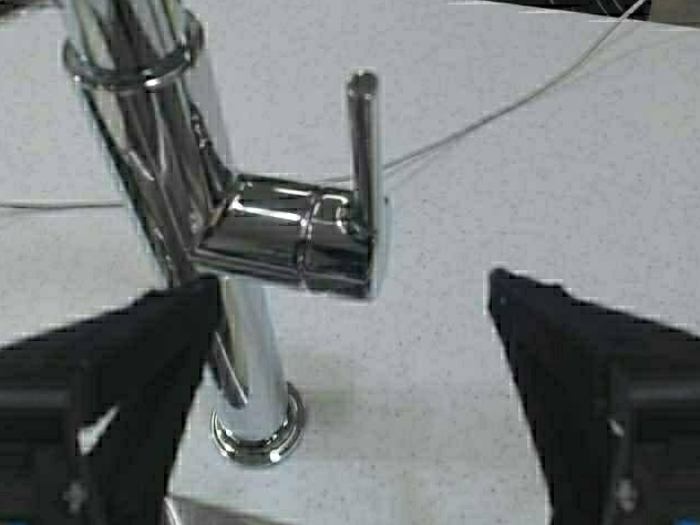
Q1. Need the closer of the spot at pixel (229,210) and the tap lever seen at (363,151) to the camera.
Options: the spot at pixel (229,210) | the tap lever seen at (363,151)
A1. the tap lever seen at (363,151)

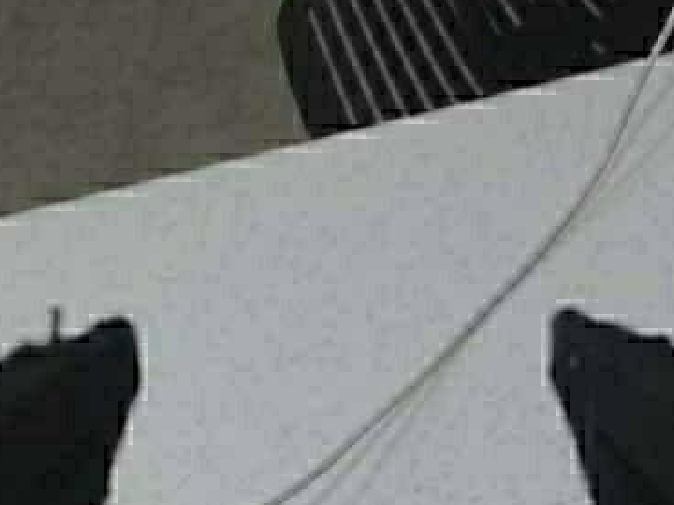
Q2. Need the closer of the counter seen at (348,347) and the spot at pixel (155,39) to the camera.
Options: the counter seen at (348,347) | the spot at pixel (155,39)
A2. the counter seen at (348,347)

